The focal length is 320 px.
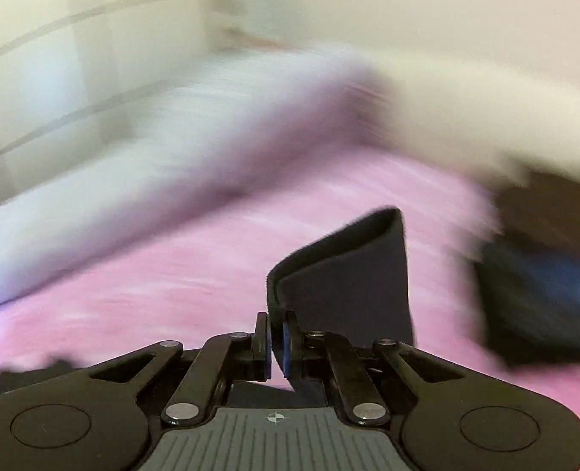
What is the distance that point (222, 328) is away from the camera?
423mm

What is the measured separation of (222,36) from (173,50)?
0.29 m

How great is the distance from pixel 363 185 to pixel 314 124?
0.17m

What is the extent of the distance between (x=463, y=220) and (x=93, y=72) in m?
1.82

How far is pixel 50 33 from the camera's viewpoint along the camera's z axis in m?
1.06

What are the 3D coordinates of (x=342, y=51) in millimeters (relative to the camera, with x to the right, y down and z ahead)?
(129, -443, 664)

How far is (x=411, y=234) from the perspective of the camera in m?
0.53

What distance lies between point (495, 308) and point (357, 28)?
1.05 metres

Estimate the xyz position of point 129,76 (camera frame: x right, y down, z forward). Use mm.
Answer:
(-873, -887, 1424)

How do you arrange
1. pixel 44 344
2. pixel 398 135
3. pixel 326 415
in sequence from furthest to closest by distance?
1. pixel 398 135
2. pixel 44 344
3. pixel 326 415

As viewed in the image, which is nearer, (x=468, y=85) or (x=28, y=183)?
(x=468, y=85)

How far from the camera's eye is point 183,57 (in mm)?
1547

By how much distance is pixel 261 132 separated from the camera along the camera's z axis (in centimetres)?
60.9

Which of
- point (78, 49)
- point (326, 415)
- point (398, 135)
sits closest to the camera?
point (326, 415)

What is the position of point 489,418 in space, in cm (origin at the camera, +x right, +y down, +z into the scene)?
(4.1, 3.7, 4.7)

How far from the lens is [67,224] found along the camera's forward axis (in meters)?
0.54

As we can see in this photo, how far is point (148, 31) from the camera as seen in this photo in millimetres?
1361

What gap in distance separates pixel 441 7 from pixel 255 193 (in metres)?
0.79

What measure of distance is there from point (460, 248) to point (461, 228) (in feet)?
0.19

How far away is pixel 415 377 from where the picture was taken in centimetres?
6.6

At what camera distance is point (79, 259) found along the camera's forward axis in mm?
529

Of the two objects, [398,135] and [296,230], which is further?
[398,135]

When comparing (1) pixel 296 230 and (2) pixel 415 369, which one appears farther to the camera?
(1) pixel 296 230
